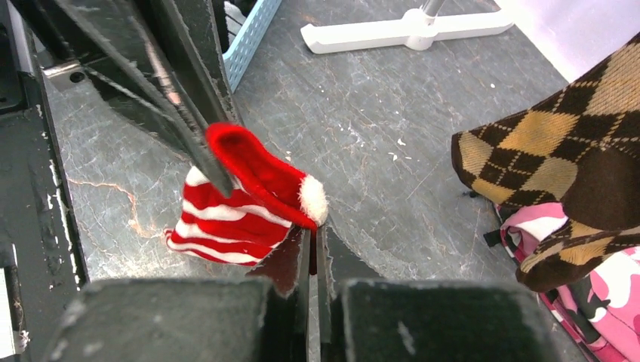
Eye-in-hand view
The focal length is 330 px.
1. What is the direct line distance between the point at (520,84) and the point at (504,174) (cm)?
The vector from the point at (520,84) to the point at (504,174) has a length of 34.1 cm.
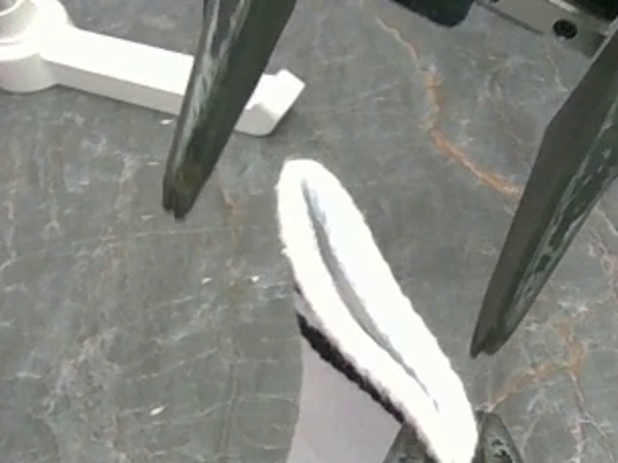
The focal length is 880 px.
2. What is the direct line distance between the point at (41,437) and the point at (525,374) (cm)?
The vector from the point at (41,437) to the point at (525,374) has a length of 21.2 cm.
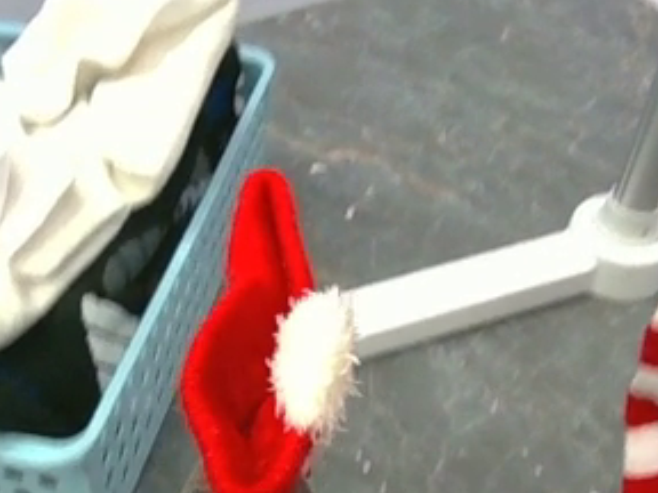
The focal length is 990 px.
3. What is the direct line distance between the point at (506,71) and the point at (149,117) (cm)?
The vector from the point at (506,71) to the point at (149,117) has a length of 34.9 cm.
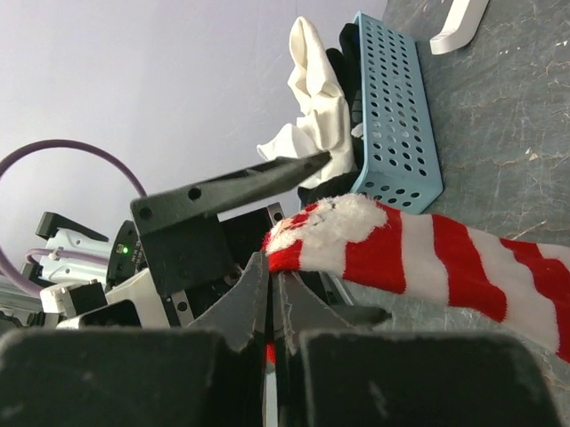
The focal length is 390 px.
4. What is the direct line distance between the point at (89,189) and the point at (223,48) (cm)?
The vector from the point at (89,189) to the point at (223,48) has a length of 38.4 cm.
